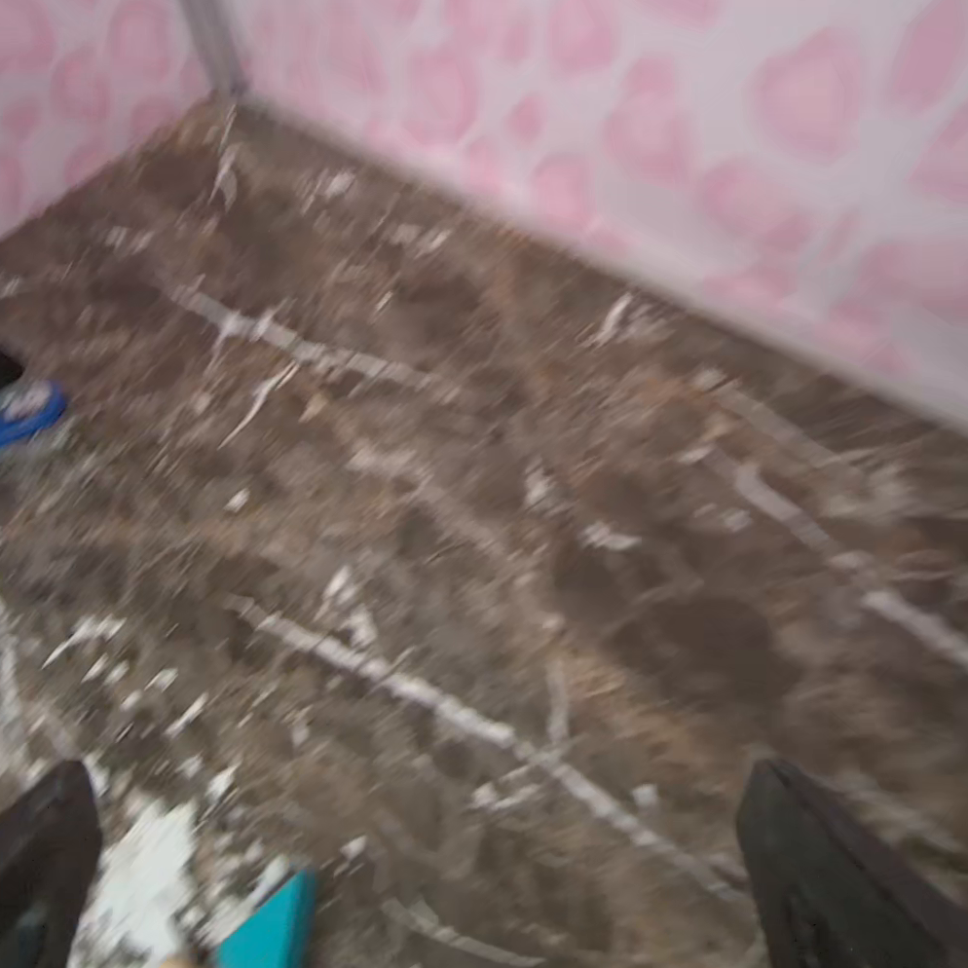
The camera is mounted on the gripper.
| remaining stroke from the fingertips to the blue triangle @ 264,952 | 3.2 in |
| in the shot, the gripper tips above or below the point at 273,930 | Above |
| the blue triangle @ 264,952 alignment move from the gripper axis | Left 2.4 in, then down 7.8 in |
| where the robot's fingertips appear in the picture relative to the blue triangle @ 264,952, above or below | Above |
